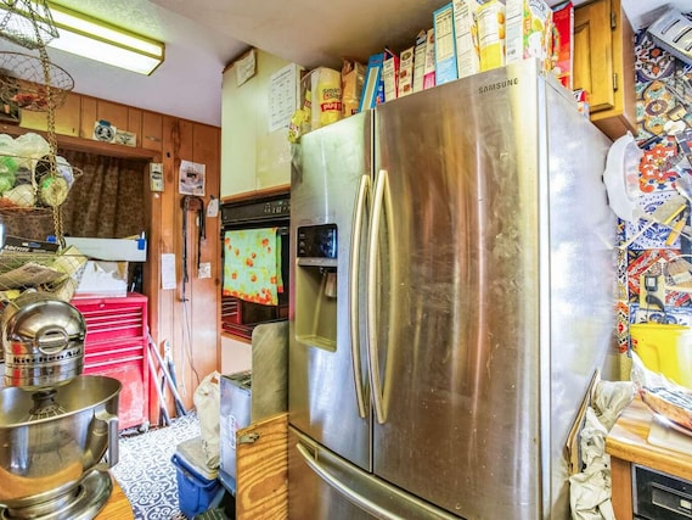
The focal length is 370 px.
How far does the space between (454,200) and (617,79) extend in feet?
2.53

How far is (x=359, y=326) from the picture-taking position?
1.12 m

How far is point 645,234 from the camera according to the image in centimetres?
141

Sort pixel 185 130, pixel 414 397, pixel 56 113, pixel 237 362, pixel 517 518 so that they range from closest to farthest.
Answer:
pixel 517 518 → pixel 414 397 → pixel 237 362 → pixel 56 113 → pixel 185 130

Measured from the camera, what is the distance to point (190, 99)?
2.79 m

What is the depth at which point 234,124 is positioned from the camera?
2135 mm

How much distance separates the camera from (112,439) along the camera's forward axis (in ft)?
2.76

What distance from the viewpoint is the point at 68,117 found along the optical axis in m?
2.68

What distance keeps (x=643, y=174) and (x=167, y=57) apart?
8.01 ft

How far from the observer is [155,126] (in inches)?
122

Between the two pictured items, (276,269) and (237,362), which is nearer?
(276,269)

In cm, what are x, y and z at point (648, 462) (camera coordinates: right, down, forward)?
(69, 46, 85)

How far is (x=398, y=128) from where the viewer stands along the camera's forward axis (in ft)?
3.51

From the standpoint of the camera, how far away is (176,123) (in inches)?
127

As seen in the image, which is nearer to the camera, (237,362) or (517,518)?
(517,518)

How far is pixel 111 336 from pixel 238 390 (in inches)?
71.4

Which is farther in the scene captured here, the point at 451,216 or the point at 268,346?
the point at 268,346

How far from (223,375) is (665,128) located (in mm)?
2174

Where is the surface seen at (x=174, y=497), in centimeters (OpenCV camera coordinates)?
(-105, 145, 224)

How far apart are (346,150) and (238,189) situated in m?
1.01

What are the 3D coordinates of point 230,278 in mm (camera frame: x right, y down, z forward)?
(-633, 100, 2006)

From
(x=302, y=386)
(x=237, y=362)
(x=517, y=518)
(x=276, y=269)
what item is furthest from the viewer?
(x=237, y=362)

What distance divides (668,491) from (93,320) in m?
3.23
